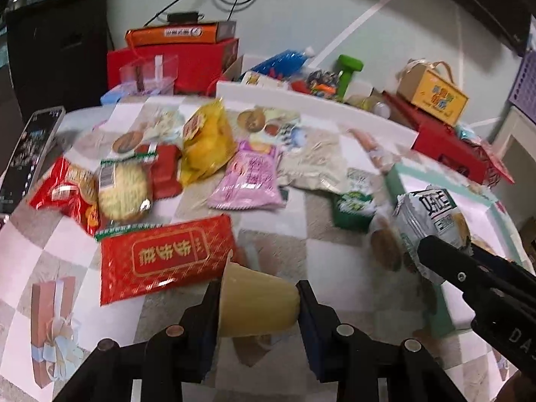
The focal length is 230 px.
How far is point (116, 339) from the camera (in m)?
0.130
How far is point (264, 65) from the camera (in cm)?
50.5
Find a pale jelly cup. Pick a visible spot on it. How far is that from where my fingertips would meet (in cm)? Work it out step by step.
Where the fingertips would meet: at (255, 288), depth ≈ 13.1 cm
Pale jelly cup: at (257, 304), depth ≈ 9.3 cm
Forward = object depth - fingertip depth = 9.3 - 13.1 = -3.8 cm
Right of the fingertips ≈ 0.1 cm
Down from the fingertips ≈ -0.3 cm
Straight-line distance = √(forward² + right² + down²) = √((-3.8)² + 0.1² + (-0.3)²) = 3.8 cm
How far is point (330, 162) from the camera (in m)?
0.242
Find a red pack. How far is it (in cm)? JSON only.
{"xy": [167, 257], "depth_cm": 16.6}
